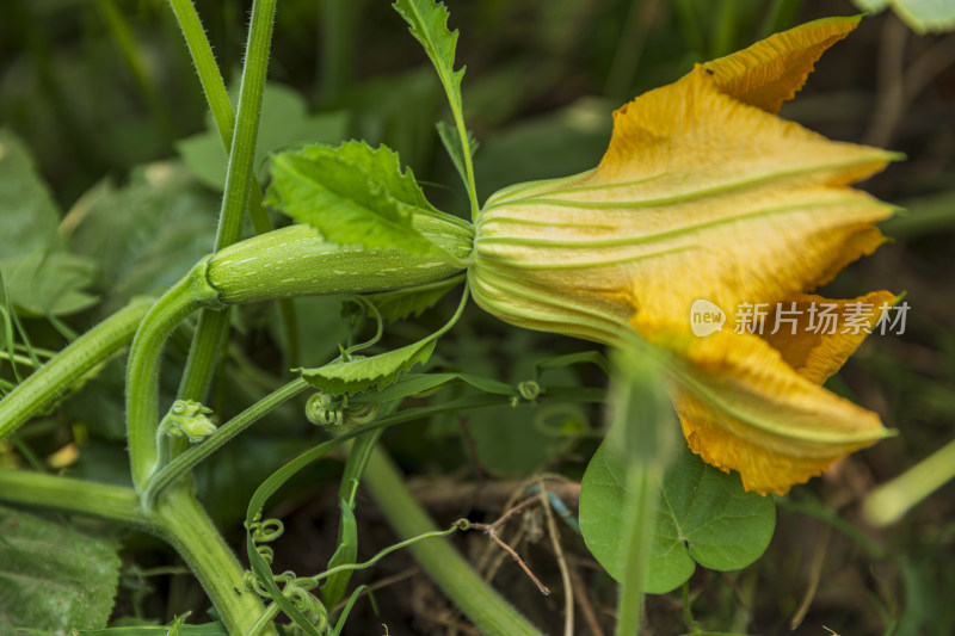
physical length of the young zucchini fruit:
0.069 m.
the thick green stem at pixel (151, 368) breadth:
0.008 m.
true width of the yellow squash flower:
0.101 m.
